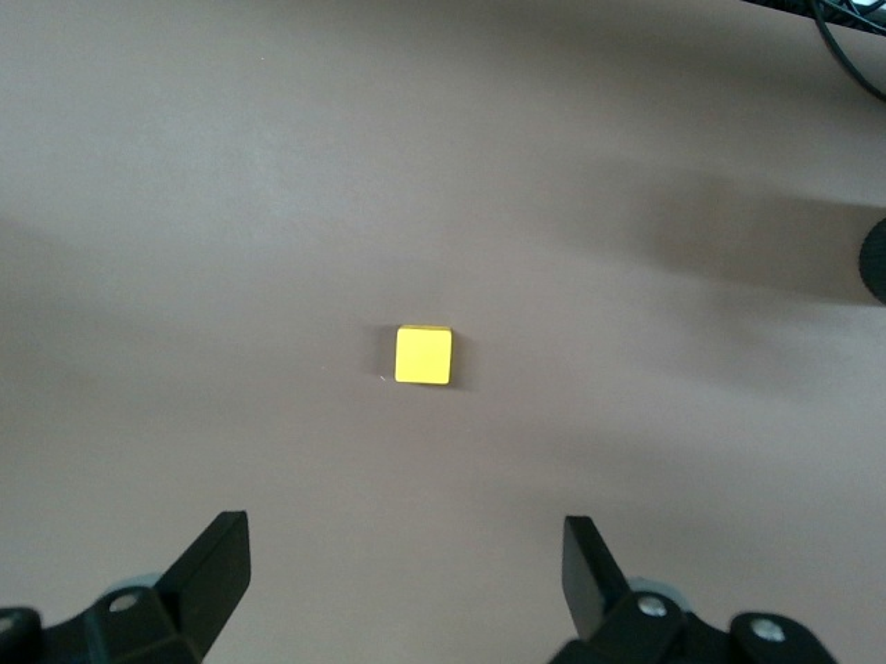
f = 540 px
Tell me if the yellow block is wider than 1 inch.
Yep

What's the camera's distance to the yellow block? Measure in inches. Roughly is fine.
19

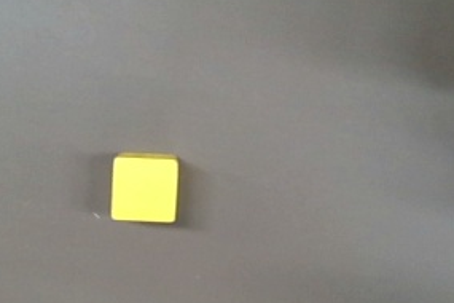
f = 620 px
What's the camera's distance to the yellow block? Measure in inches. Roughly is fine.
18

